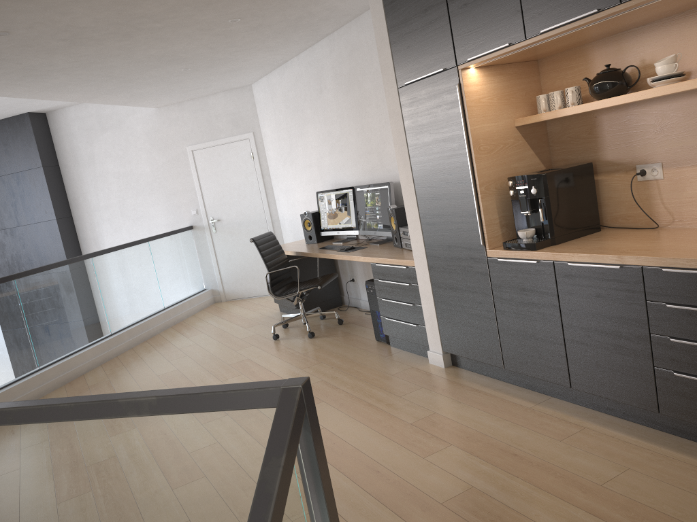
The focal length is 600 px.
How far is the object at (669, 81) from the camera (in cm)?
276.6
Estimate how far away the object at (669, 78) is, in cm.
276.2
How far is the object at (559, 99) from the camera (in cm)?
336.2
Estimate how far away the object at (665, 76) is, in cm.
276.2
